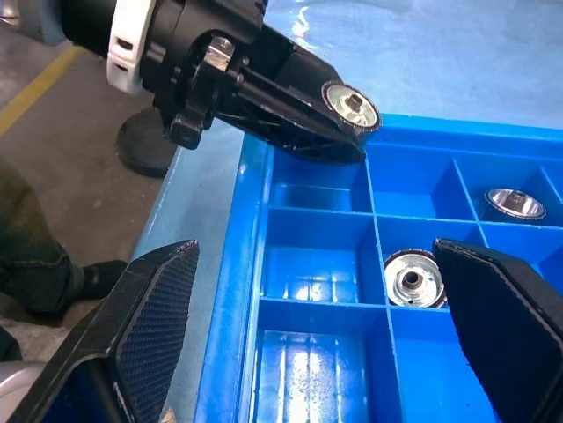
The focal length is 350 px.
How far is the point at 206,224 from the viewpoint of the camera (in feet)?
0.74

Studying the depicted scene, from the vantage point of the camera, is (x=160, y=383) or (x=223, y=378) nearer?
(x=160, y=383)

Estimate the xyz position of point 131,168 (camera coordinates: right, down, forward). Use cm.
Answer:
(-43.3, -12.1, 102.8)

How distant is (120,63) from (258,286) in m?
0.10

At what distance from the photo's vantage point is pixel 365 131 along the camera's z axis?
15.5cm

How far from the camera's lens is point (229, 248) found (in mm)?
149

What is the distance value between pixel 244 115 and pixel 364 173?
0.10 m

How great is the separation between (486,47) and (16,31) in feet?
1.55

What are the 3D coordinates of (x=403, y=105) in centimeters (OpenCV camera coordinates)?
(11.9, -9.8, 32.5)

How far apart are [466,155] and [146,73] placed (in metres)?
0.19

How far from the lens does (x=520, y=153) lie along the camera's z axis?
0.701 feet

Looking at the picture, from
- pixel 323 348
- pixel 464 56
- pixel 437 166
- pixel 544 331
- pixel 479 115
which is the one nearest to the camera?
pixel 544 331

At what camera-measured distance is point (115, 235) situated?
891 mm

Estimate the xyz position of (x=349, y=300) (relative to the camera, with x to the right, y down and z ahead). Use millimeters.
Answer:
(41, 51, 194)

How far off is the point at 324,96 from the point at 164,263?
0.368 ft

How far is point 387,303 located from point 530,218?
11.2cm

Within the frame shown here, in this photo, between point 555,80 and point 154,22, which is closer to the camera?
point 154,22

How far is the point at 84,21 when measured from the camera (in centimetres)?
13.0

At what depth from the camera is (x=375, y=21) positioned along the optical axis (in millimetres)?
435

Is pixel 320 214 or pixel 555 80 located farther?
pixel 555 80

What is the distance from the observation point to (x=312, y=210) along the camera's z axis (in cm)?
18.5

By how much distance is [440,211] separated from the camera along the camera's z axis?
0.22 meters

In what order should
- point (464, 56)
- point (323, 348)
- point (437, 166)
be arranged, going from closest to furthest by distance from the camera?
1. point (323, 348)
2. point (437, 166)
3. point (464, 56)
